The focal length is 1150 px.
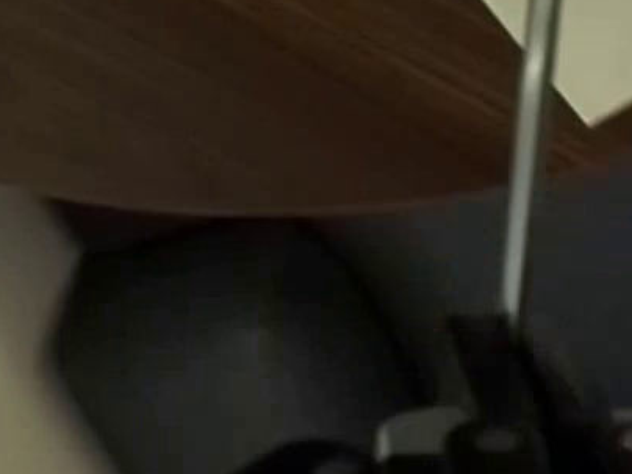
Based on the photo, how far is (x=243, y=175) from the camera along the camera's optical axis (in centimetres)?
45.0

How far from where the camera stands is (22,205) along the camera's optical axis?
4.152ft

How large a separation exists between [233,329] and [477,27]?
2.438 feet

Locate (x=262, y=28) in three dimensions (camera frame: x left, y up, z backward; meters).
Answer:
(0.020, 0.074, -0.414)

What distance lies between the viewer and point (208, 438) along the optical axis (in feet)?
3.872

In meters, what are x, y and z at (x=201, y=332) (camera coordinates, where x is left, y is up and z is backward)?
(0.115, -0.095, -1.134)

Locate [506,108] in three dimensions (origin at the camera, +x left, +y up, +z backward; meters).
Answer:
(-0.069, 0.047, -0.424)

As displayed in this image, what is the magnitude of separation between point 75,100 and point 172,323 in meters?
0.731

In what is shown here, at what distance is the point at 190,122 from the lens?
1.437ft

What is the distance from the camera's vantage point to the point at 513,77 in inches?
16.36

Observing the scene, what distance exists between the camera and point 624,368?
4.228 feet

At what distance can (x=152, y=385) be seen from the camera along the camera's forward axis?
1164mm

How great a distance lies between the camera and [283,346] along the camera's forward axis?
1131 millimetres

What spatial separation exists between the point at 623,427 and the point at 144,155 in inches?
13.27

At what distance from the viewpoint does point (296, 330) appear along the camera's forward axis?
1151 mm

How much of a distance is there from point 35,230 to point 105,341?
0.170 meters

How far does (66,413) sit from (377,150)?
881 mm
